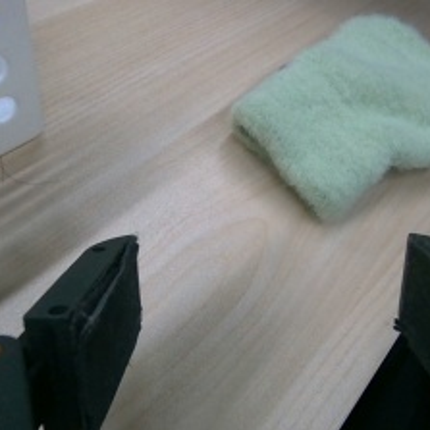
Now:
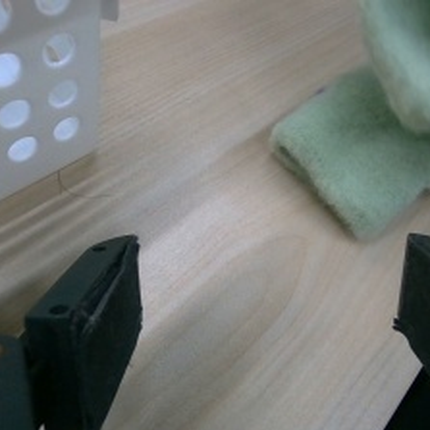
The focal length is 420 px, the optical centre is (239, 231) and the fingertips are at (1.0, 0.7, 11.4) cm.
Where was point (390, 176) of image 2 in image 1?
[354, 154]
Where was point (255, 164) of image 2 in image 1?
[214, 146]
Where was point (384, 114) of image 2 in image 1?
[348, 89]
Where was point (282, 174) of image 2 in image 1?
[243, 155]
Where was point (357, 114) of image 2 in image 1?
[320, 90]
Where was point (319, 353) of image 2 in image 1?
[279, 341]
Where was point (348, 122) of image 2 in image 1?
[309, 98]
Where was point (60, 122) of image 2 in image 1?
out of view
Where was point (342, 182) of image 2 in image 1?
[303, 161]
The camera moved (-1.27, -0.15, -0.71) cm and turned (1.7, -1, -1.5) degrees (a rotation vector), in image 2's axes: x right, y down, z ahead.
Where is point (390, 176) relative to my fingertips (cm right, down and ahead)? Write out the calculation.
Match in image 1: (354, 154)
Lens distortion: small
Corrected for the turn = (354, 154) rotated by (-1.7, 1, 1.5) degrees = (363, 170)
Parallax in x = 363 − 390 = -27 px
Pixels from centre = 363 − 239 = 124 px
Depth = (focal length × move right − pixels from centre × move ahead) ÷ parallax = (420 × (-1.27) − 124 × (-0.71)) ÷ (-27) = (-533.4 − (-88.04)) ÷ (-27) = -445.36 ÷ (-27) = 16.5 cm
Right of the camera = (x − centre x) × depth ÷ focal length = (390 − 239) × 16.5 ÷ 420 = 5.9 cm
Down from the camera = (y − centre y) × depth ÷ focal length = (176 − 231) × 16.5 ÷ 420 = -2.2 cm
From the fingertips = (right, down, depth) − fingertips = (5.9, -2.2, 16.5) − (1.0, 0.7, 11.4) = (4.9, -2.9, 5.1) cm
Between the fingers? no
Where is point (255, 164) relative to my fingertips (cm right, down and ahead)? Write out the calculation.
Match in image 1: (214, 146)
Lens distortion: small
Corrected for the turn = (214, 146) rotated by (-1.7, 1, 1.5) degrees = (224, 158)
Parallax in x = 224 − 255 = -31 px
Pixels from centre = 224 − 239 = -15 px
Depth = (focal length × move right − pixels from centre × move ahead) ÷ parallax = (420 × (-1.27) − (-15) × (-0.71)) ÷ (-31) = (-533.4 − 10.65) ÷ (-31) = -544.05 ÷ (-31) = 17.5 cm
Right of the camera = (x − centre x) × depth ÷ focal length = (255 − 239) × 17.5 ÷ 420 = 0.7 cm
Down from the camera = (y − centre y) × depth ÷ focal length = (164 − 231) × 17.5 ÷ 420 = -2.8 cm
From the fingertips = (right, down, depth) − fingertips = (0.7, -2.8, 17.5) − (1.0, 0.7, 11.4) = (-0.3, -3.5, 6.1) cm
Between the fingers? no
